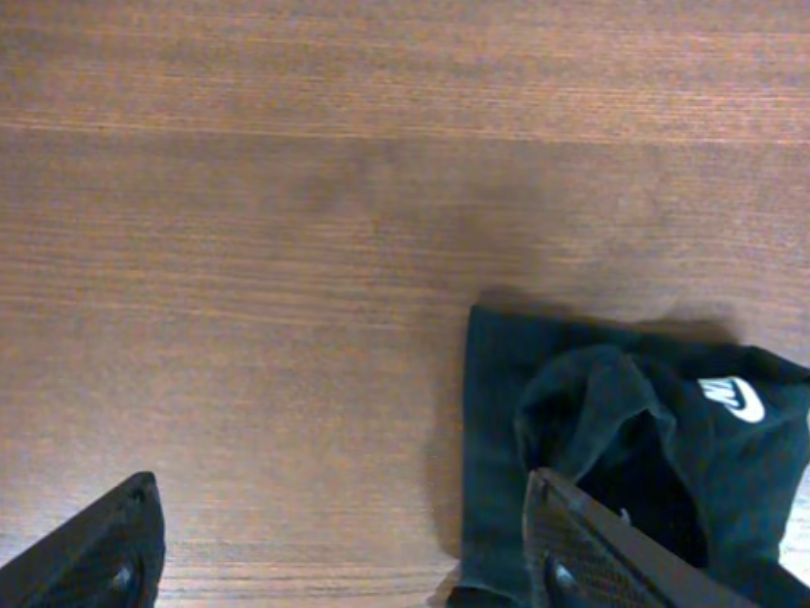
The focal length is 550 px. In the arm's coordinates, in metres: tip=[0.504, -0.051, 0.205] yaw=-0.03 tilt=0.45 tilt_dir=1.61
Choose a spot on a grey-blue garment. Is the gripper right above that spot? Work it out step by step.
Grey-blue garment: pixel (689, 412)
Spot straight below the gripper: (358, 362)
Offset right in the image ≈ 0.158 m
Offset up in the image ≈ -0.016 m
Image right, in the arm's axes = (cos(yaw), sin(yaw)) = (cos(-0.03), sin(-0.03)) = (1.000, -0.030)
Image up, in the arm's axes = (-sin(yaw), cos(yaw)) = (0.030, 1.000)
Move = offset right × image right + offset up × image up = 0.158 × (1.000, -0.030) + (-0.016) × (0.030, 1.000) = (0.158, -0.021) m
New position = tip + move = (0.504, -0.051) + (0.158, -0.021) = (0.662, -0.072) m
Length of the move = √(0.158² + (-0.021)²) = 0.159 m
Lined up (within 0.02 m)? 0.159 ≥ 0.02, so no
